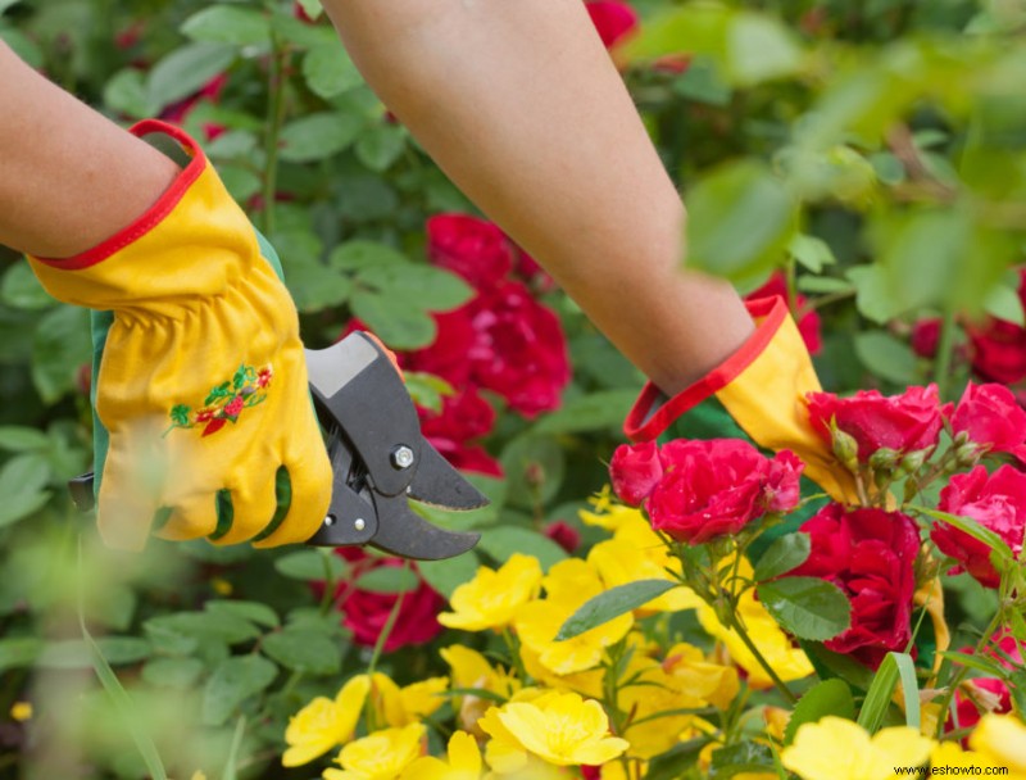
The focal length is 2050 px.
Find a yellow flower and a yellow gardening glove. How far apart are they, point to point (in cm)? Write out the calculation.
Yellow flower: pixel (552, 731), depth ≈ 85.8 cm
Yellow gardening glove: pixel (198, 372), depth ≈ 90.5 cm
Gap across the image ≈ 21.6 cm
Depth gap = 90.5 - 85.8 = 4.7 cm
Distance = √(gap across the image² + depth gap²) = √(21.6² + 4.7²) = 22.1 cm
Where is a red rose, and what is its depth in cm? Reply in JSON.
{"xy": [866, 575], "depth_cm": 89.9}
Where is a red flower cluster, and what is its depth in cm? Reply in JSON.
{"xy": [704, 485], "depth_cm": 87.0}
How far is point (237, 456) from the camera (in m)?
0.932
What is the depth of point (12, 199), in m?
0.820
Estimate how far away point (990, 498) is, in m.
0.878
